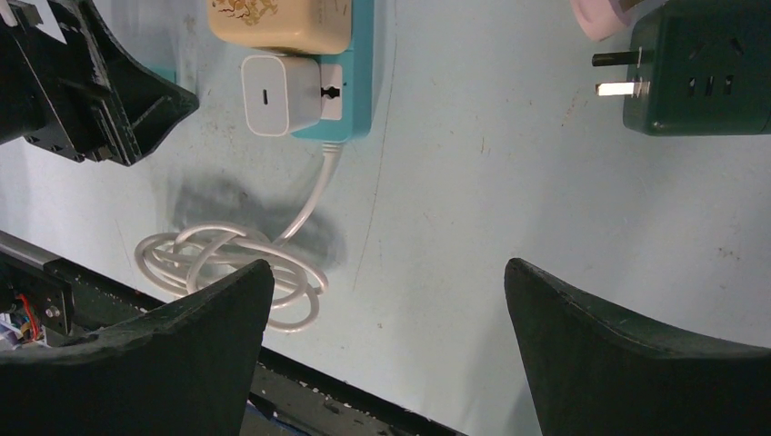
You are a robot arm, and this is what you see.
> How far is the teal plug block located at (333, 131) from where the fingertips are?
5.2 inches, roughly.
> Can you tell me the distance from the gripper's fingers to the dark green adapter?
Roughly 5.9 inches.
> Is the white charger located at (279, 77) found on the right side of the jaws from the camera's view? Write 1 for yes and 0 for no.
0
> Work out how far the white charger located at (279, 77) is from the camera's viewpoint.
Depth: 8.1 inches.
